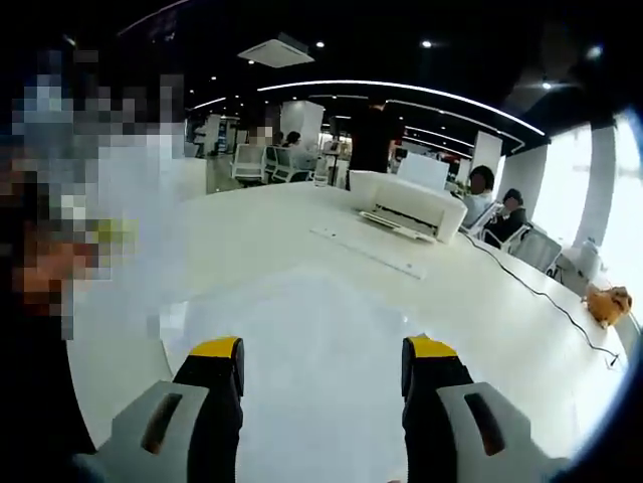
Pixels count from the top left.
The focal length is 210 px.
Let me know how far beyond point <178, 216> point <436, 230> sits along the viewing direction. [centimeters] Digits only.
16.0
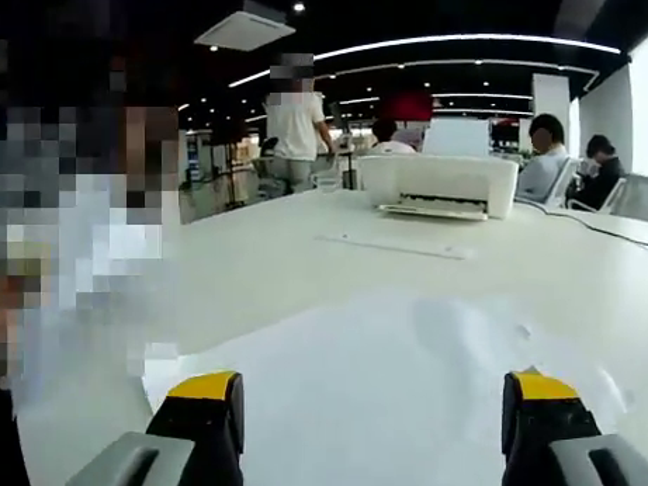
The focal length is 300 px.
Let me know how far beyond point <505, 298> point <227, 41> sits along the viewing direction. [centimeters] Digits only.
260.5
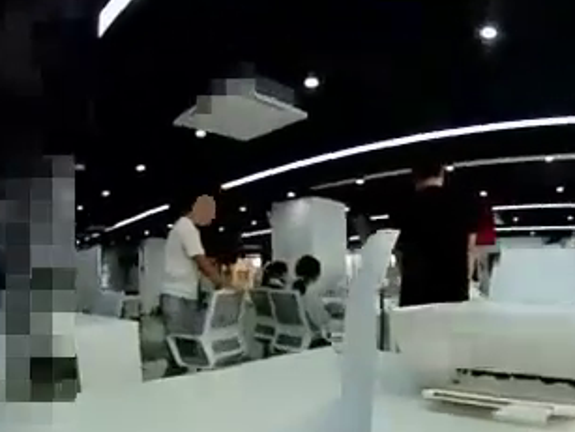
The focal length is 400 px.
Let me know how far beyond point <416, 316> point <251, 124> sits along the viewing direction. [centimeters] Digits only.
310.9
